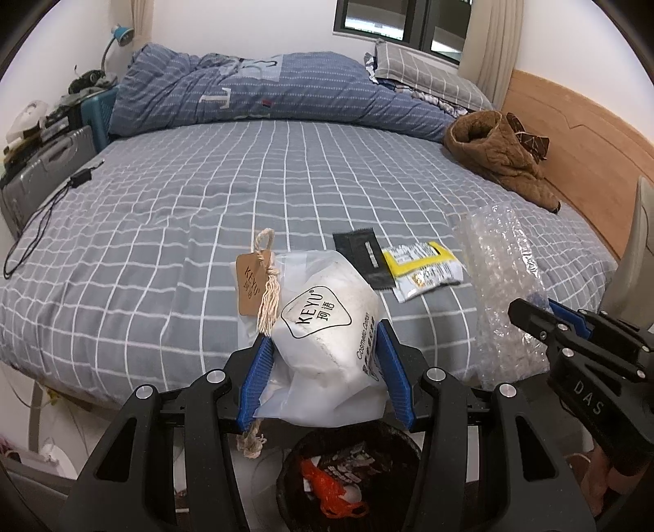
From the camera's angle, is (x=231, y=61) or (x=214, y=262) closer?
(x=214, y=262)

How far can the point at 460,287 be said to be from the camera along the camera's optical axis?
0.299 metres

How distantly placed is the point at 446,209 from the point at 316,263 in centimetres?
43.5

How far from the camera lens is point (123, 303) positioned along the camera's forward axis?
0.737 ft

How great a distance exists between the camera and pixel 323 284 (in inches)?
4.29

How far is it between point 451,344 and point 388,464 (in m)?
0.363

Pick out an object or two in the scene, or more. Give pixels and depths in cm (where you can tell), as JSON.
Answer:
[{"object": "bubble wrap", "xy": [498, 270], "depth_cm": 15.3}, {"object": "black cable", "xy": [44, 213]}, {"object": "white cotton-pad bag", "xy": [328, 323], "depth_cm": 9.0}, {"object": "brown garment", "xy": [498, 155], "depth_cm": 61.3}, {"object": "black wrapper", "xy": [361, 256], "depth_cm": 32.2}, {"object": "suitcase", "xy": [40, 171]}]

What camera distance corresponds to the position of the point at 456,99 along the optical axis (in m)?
0.856

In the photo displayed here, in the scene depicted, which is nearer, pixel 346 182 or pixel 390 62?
pixel 346 182

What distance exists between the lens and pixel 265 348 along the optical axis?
9.3cm

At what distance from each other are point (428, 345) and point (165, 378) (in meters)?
0.280

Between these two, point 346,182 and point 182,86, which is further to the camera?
point 182,86

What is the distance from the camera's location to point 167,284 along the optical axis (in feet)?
0.835

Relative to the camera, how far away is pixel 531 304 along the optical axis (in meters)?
0.118

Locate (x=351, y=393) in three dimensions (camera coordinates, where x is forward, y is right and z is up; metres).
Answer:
(0.083, 0.010, -0.045)

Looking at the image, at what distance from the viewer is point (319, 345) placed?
0.276 feet

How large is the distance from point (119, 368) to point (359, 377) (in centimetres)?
26.6

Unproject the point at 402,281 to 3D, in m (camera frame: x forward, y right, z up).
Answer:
(0.289, 0.092, -0.015)
